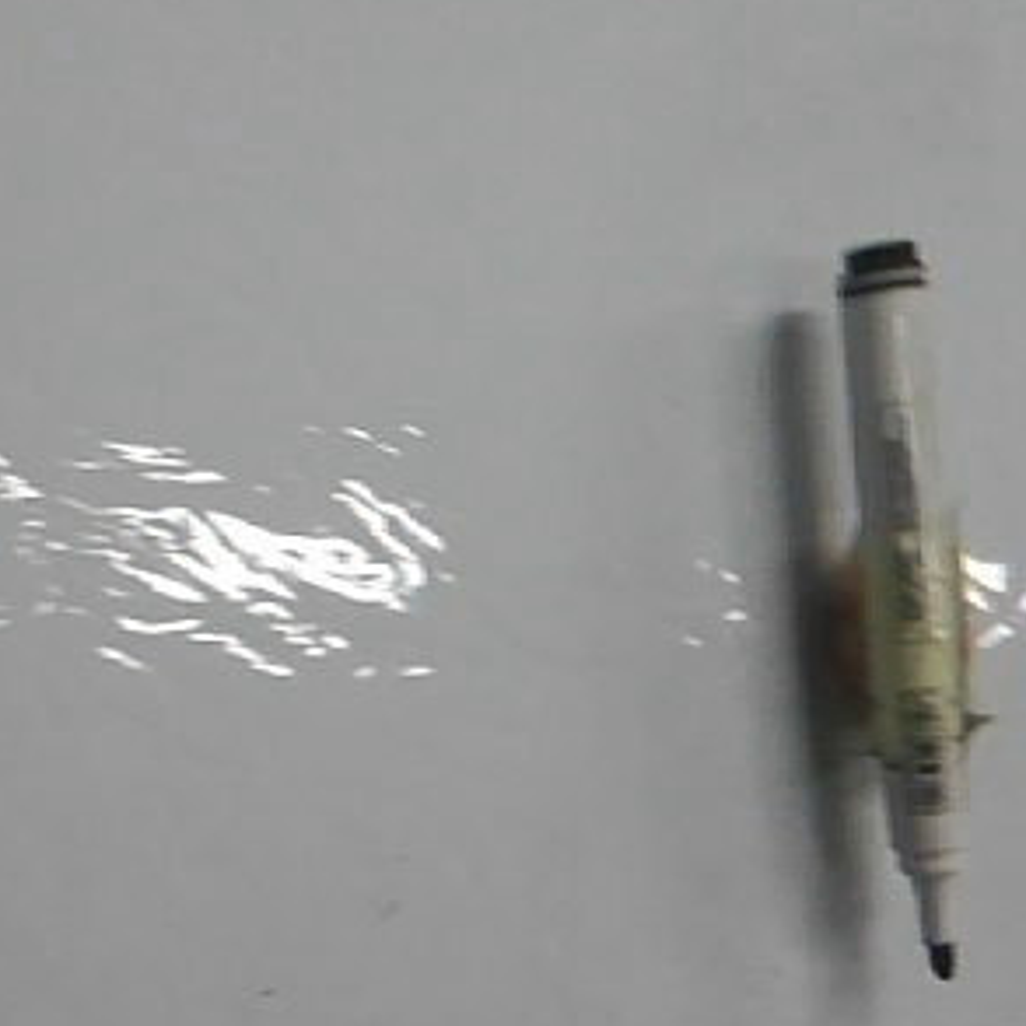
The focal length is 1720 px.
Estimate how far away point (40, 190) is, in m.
0.270
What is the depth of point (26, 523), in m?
0.274
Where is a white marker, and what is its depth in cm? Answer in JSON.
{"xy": [912, 544], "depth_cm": 30.9}
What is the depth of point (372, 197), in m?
0.290
